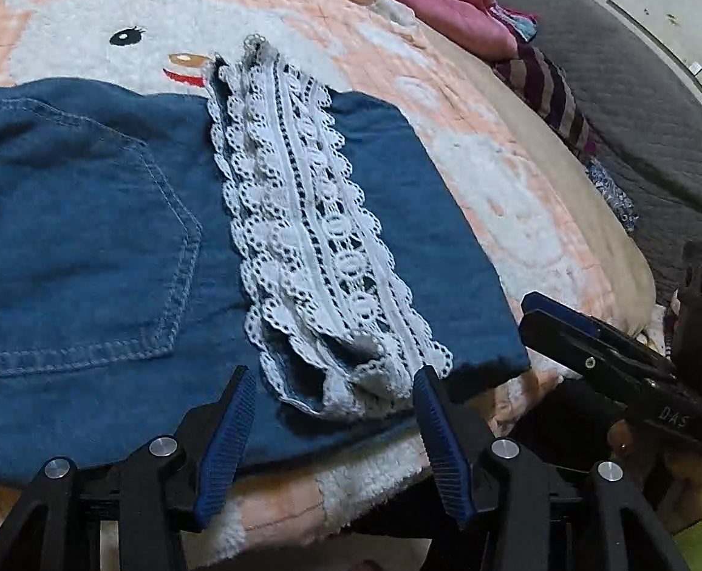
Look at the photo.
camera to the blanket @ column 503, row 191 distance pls ~38 cm
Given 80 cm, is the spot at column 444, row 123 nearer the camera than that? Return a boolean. true
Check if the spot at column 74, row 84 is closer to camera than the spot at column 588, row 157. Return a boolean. true
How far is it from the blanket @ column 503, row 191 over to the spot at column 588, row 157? ~94 cm
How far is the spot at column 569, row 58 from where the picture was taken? ~117 cm
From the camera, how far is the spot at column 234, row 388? ~10 cm
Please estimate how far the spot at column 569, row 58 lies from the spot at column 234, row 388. ~175 cm
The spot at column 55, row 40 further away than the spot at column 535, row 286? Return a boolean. false
